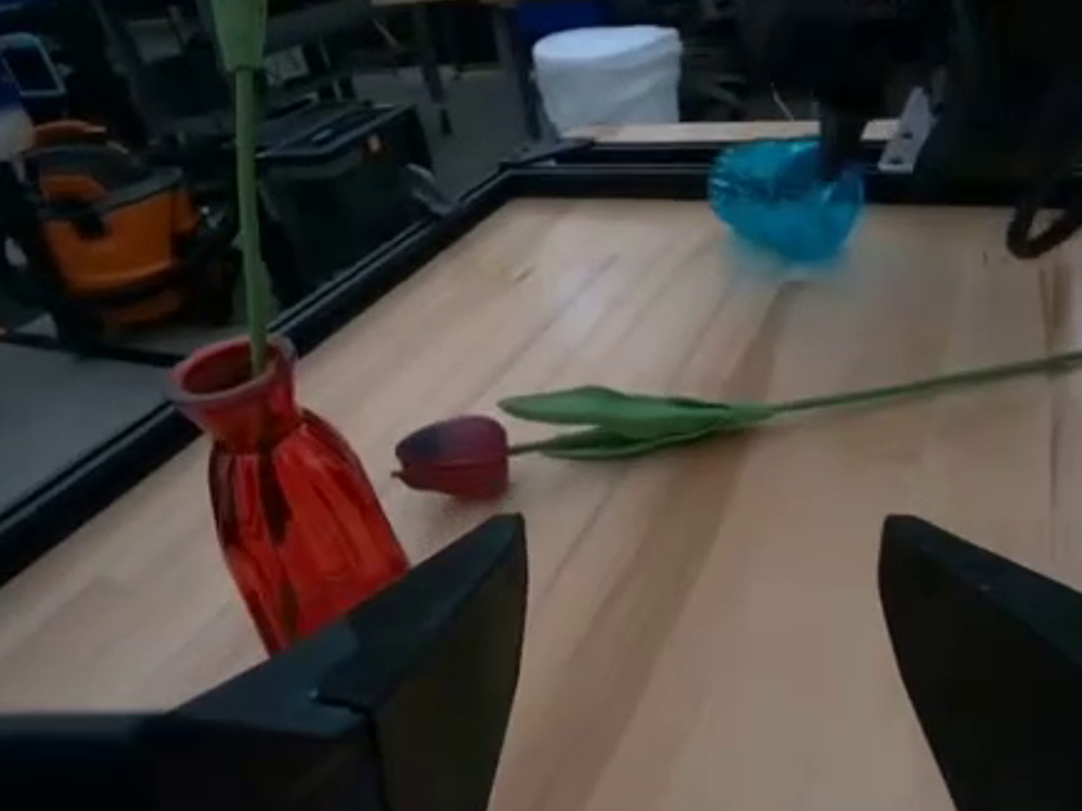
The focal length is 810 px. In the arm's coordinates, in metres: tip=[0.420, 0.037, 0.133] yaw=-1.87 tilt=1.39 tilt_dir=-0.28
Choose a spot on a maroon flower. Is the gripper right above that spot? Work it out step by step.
Maroon flower: pixel (453, 451)
Where the gripper would land: below the picture
Offset right in the picture: about -0.095 m
Offset up in the picture: about 0.182 m
Picture right, in the arm's axes = (cos(yaw), sin(yaw)) = (cos(-1.87), sin(-1.87)) = (-0.295, -0.956)
Picture up, in the arm's axes = (-sin(yaw), cos(yaw)) = (0.956, -0.295)
Move = offset right * picture right + offset up * picture up = -0.095 * (-0.295, -0.956) + 0.182 * (0.956, -0.295) = (0.202, 0.037) m
Target = tip + move = (0.420, 0.037) + (0.202, 0.037) = (0.622, 0.074) m
Distance to move = sqrt(0.202^2 + 0.037^2) = 0.205 m
Lined up (within 0.02 m)? 0.205 >= 0.02, so no
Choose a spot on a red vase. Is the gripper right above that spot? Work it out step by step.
Red vase: pixel (312, 546)
Where the gripper would land: below the picture
Offset right in the picture: about -0.119 m
Offset up in the picture: about 0.105 m
Picture right, in the arm's axes = (cos(yaw), sin(yaw)) = (cos(-1.87), sin(-1.87)) = (-0.295, -0.956)
Picture up, in the arm's axes = (-sin(yaw), cos(yaw)) = (0.956, -0.295)
Move = offset right * picture right + offset up * picture up = -0.119 * (-0.295, -0.956) + 0.105 * (0.956, -0.295) = (0.135, 0.083) m
Target = tip + move = (0.420, 0.037) + (0.135, 0.083) = (0.555, 0.120) m
Distance to move = sqrt(0.135^2 + 0.083^2) = 0.158 m
Lined up (within 0.02 m)? 0.158 >= 0.02, so no
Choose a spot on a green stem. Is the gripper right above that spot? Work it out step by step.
Green stem: pixel (254, 314)
Where the gripper would land: below the picture
Offset right in the picture: about -0.123 m
Offset up in the picture: about 0.126 m
Picture right, in the arm's axes = (cos(yaw), sin(yaw)) = (cos(-1.87), sin(-1.87)) = (-0.295, -0.956)
Picture up, in the arm's axes = (-sin(yaw), cos(yaw)) = (0.956, -0.295)
Move = offset right * picture right + offset up * picture up = -0.123 * (-0.295, -0.956) + 0.126 * (0.956, -0.295) = (0.157, 0.080) m
Target = tip + move = (0.420, 0.037) + (0.157, 0.080) = (0.577, 0.117) m
Distance to move = sqrt(0.157^2 + 0.080^2) = 0.176 m
Lined up (within 0.02 m)? 0.176 >= 0.02, so no
